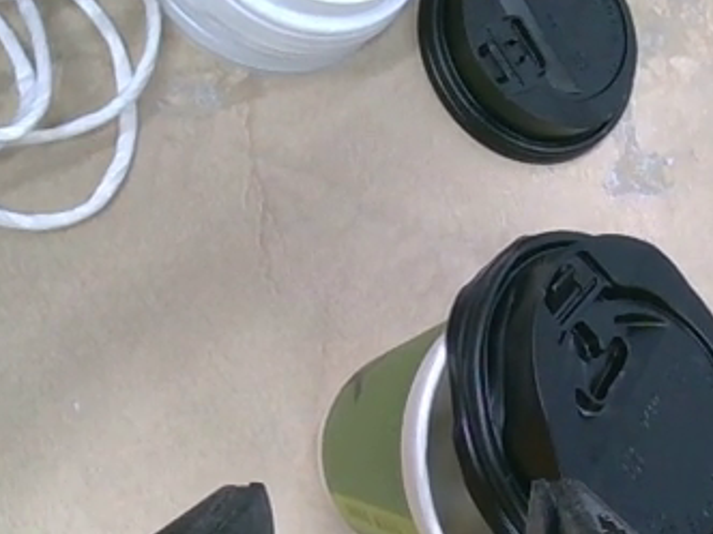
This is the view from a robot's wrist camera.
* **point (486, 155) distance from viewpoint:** 13.4 inches
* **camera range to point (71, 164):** 11.3 inches
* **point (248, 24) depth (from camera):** 11.2 inches
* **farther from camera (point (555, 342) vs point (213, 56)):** point (213, 56)
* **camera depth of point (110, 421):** 11.0 inches
